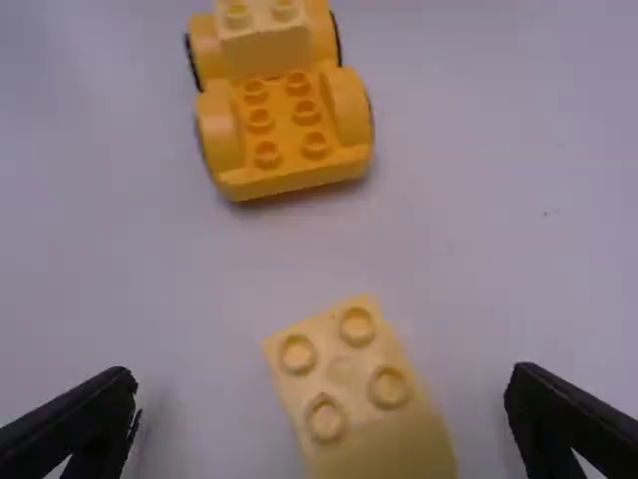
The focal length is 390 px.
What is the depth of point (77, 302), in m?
0.13
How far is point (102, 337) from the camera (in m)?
0.12
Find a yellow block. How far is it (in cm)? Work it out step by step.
Position in the image: (366, 423)
Endpoints: (294, 429), (418, 382)
Size in pixels = sqrt((418 - 294)**2 + (429 - 382)**2) = 133 px
True size ~ 3.1 cm
Depth = focal length * true size / size in pixels = 390 * 3.1 / 133 = 9.1 cm
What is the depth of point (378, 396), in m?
0.09
